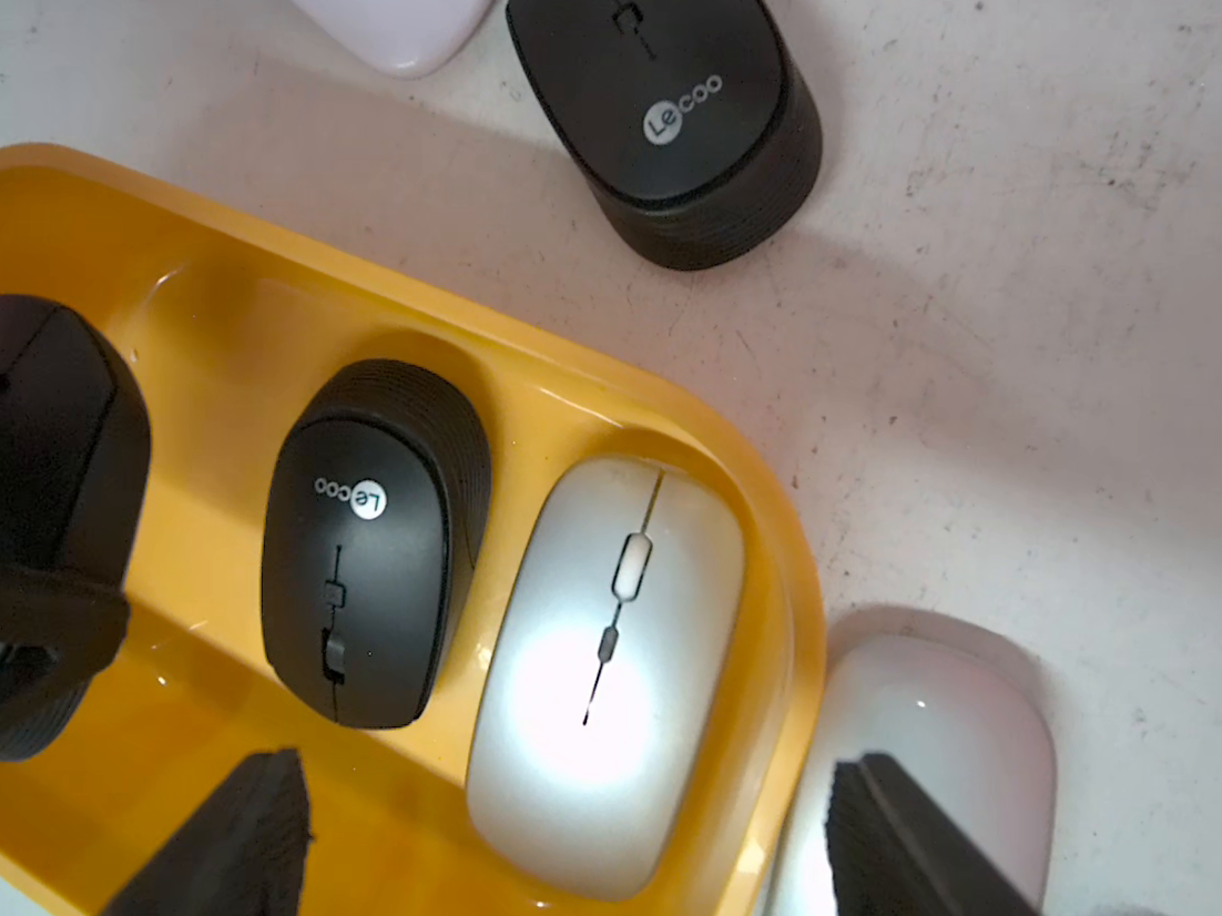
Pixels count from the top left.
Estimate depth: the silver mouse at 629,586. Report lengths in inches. About 7.4 inches.
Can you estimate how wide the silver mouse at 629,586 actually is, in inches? That'd be about 2.2 inches.
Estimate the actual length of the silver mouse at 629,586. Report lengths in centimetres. close to 11.0 centimetres
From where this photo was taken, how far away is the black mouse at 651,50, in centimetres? Its depth is about 18.3 centimetres.
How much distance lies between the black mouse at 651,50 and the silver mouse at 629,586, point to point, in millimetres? Approximately 124 millimetres.
